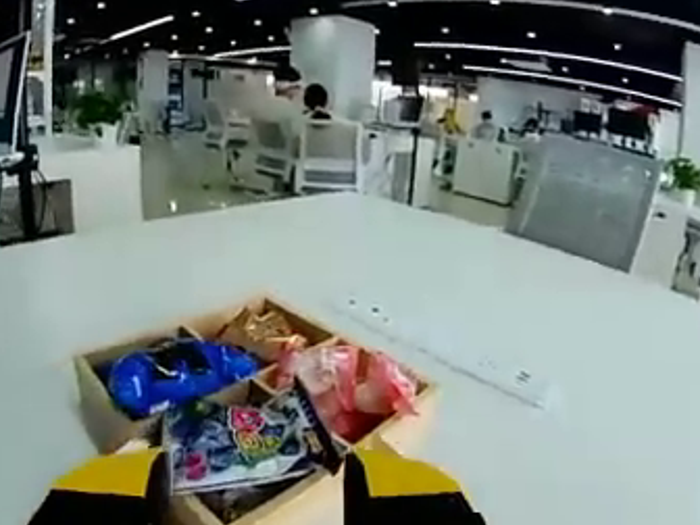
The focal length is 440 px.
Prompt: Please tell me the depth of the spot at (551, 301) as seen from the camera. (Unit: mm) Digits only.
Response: 628

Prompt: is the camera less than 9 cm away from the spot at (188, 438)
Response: no

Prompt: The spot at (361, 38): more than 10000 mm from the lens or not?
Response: no

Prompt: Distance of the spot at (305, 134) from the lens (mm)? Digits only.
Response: 3032

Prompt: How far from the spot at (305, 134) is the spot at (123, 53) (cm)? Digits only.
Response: 334.4

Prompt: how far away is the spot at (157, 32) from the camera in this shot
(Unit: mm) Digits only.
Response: 4521

